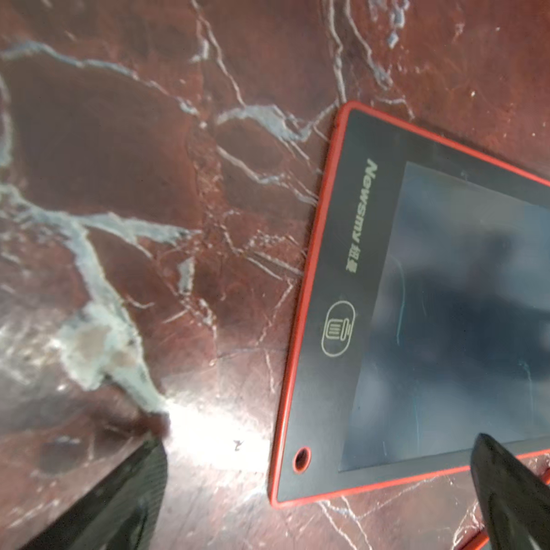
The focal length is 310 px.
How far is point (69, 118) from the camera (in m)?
0.08
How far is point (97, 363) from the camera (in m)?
0.09
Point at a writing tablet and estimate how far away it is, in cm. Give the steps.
Position in the image: (470, 266)
Endpoints: (385, 486), (501, 162)
Size in the image = √((501 − 385)² + (486 − 162)²) = 344 px
Actual size ≈ 14.5 cm
Distance from the camera = focal length × actual size ÷ size in the image = 310 × 14.5 ÷ 344 = 13.1 cm
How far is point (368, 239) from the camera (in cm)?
11.3
